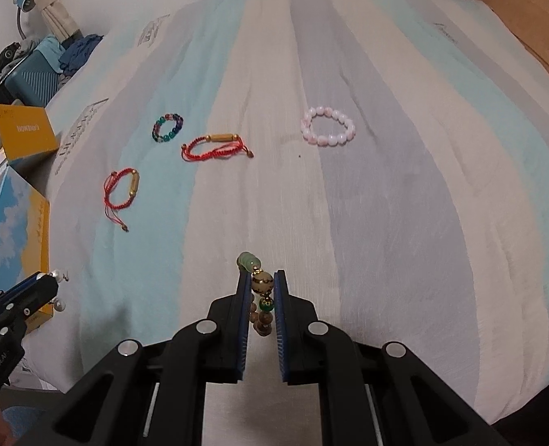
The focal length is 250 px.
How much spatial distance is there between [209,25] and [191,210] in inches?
27.41

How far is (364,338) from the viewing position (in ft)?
0.62

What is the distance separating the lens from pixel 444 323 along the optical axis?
0.18 metres

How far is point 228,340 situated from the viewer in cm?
7.6

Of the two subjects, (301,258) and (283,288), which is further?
(301,258)

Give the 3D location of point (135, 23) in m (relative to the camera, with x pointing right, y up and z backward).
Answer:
(-0.617, 0.896, -0.736)

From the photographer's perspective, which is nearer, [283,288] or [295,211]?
[283,288]

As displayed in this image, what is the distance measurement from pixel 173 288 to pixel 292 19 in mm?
707

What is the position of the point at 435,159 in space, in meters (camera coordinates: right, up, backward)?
(0.197, 0.075, -0.255)

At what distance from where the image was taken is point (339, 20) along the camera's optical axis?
19.69 inches

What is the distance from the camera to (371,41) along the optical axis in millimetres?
425

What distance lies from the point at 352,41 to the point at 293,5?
0.34m

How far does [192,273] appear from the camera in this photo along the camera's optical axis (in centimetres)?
23.5

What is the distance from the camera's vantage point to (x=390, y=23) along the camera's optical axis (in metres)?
0.48

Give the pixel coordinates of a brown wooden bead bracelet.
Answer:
(261, 283)

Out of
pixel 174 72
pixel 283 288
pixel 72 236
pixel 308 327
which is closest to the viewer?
pixel 308 327

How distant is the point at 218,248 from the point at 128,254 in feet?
0.37

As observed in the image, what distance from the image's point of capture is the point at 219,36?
20.90 inches
